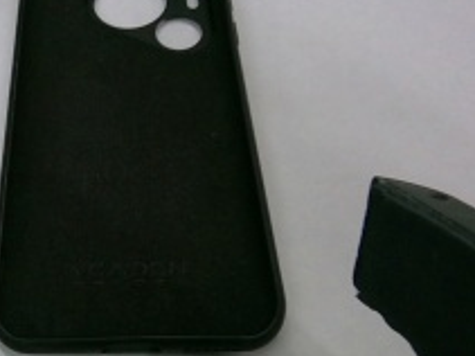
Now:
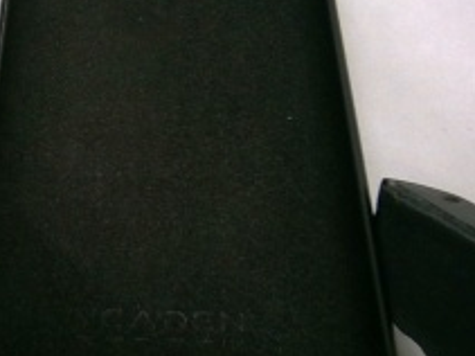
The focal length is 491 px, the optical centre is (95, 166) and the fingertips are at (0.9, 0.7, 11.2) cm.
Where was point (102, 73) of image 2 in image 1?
[84, 109]
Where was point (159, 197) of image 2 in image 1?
[126, 189]
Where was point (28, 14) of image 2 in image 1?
[32, 71]
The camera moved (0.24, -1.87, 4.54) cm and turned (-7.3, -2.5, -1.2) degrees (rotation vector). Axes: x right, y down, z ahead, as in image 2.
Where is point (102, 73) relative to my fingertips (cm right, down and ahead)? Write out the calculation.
In image 1: (84, 109)
Lens distortion: small
Corrected for the turn = (84, 109) rotated by (7.3, 2.5, 1.2) degrees = (107, 44)
Disparity in y = 44 - 73 = -29 px
Pixels from centre = 44 - 166 = -122 px
Depth = (focal length × move down - pixels from centre × move ahead) / disparity = (491 × (-1.87) - (-122) × 4.54) / (-29) = (-918.17 - (-553.88)) / (-29) = -364.29 / (-29) = 12.6 cm
Right of the camera = (x - centre x) × depth / focal length = (102 - 95) × 12.6 / 491 = 0.2 cm
Down from the camera = (y - centre y) × depth / focal length = (73 - 166) × 12.6 / 491 = -2.4 cm
From the fingertips = (right, down, depth) - fingertips = (0.2, -2.4, 12.6) - (0.9, 0.7, 11.2) = (-0.7, -3.1, 1.4) cm
Between the fingers? no
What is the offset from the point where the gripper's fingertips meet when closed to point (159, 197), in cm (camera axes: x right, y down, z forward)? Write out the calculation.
In image 1: (126, 189)
Lens distortion: small
Corrected for the turn = (126, 189) rotated by (7.3, 2.5, 1.2) degrees = (148, 127)
Disparity in y = 127 - 197 = -70 px
Pixels from centre = 127 - 166 = -39 px
Depth = (focal length × move down - pixels from centre × move ahead) / disparity = (491 × (-1.87) - (-39) × 4.54) / (-70) = (-918.17 - (-177.06)) / (-70) = -741.11 / (-70) = 10.6 cm
Right of the camera = (x - centre x) × depth / focal length = (159 - 95) × 10.6 / 491 = 1.4 cm
Down from the camera = (y - centre y) × depth / focal length = (197 - 166) × 10.6 / 491 = 0.7 cm
From the fingertips = (right, down, depth) - fingertips = (1.4, 0.7, 10.6) - (0.9, 0.7, 11.2) = (0.5, 0.0, -0.6) cm
Between the fingers? yes
